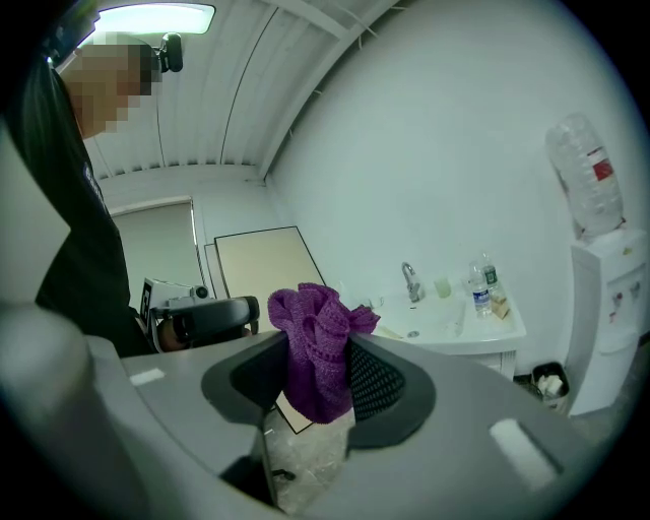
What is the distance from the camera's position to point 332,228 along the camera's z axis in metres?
1.378

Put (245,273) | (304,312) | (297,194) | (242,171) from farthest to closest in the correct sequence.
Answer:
(242,171) → (297,194) → (245,273) → (304,312)

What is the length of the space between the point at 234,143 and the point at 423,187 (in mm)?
2105

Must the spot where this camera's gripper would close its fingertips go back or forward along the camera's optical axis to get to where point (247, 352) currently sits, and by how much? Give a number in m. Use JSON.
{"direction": "back", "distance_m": 0.039}

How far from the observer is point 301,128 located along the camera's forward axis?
1.400 meters

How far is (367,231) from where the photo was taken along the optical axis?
3.684ft

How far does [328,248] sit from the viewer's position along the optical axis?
4.846 ft

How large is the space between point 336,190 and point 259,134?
133.6cm

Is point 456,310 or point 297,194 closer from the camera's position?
point 456,310

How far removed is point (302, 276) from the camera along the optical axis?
1.554 meters

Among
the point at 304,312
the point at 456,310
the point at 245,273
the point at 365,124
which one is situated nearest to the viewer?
the point at 304,312

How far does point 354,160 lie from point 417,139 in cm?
48.6

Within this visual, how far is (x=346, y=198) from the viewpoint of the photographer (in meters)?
1.195

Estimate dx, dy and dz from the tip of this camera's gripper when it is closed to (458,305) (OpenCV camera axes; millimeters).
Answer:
(687, 187, 506)

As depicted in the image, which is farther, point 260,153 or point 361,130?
point 260,153

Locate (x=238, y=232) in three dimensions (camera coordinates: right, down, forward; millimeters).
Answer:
(-1024, -307, 1679)

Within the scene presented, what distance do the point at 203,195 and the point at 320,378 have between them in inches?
90.54

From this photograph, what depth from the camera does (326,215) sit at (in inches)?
55.42

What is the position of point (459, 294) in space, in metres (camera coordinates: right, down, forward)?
(0.744, 0.199, 0.671)

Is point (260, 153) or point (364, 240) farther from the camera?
point (260, 153)

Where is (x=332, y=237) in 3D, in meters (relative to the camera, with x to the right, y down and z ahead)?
(0.079, -0.191, 1.402)

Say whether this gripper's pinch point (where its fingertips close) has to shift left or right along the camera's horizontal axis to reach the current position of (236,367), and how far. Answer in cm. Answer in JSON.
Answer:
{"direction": "left", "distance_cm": 3.3}

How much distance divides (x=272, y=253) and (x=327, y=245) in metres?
0.557

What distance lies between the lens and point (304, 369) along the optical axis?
90 mm

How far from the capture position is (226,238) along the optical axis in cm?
133.0

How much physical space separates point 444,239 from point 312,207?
1199mm

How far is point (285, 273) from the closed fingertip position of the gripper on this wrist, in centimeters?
143.0
